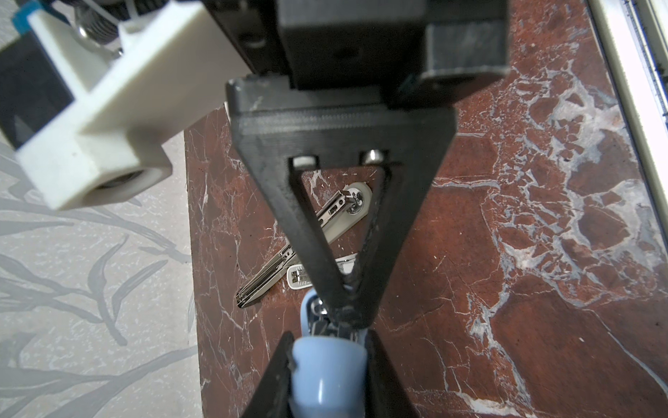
[request] Could you work out the distance between pixel (x=548, y=174) and the small blue stapler @ (x=326, y=368)? Report lengths in inches.
[reply] 7.8
[request] What's the distance from my viewpoint to pixel (x=548, y=174)? Report lengths in inches.
[reply] 6.9
[request] How far is pixel (x=182, y=241) beyond the small blue stapler @ (x=326, y=368) as seen from the camera? Report lengths in inches.
[reply] 21.4
[request] Which of pixel (x=390, y=392) and pixel (x=503, y=242) is at the greater distance from the camera?
[reply] pixel (x=503, y=242)
[request] I want to know how far pixel (x=447, y=8) is from the camera. Report lengths in inches.
[reply] 1.8
[request] Tell me the distance between the camera and pixel (x=474, y=287). Report lengths in inches.
[reply] 8.0
